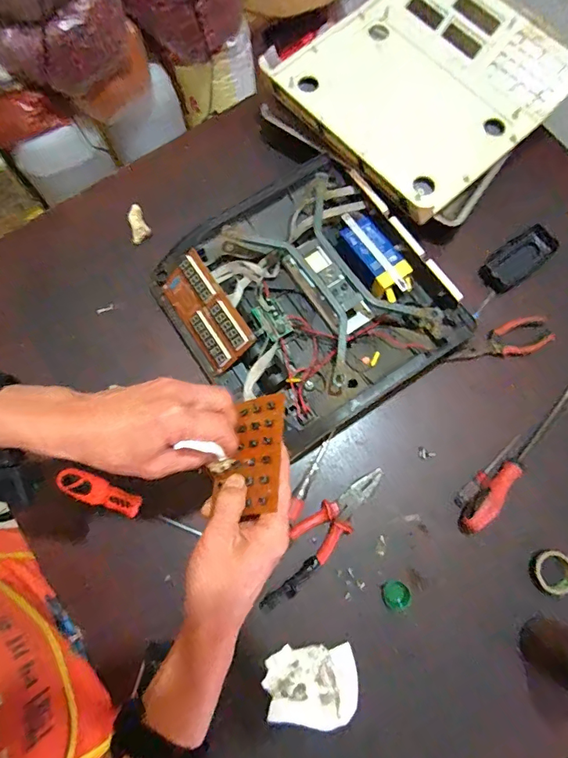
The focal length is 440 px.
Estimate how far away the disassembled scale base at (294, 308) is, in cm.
58.8
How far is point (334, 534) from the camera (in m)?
0.527
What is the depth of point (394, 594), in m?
0.523
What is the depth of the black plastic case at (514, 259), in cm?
63.9
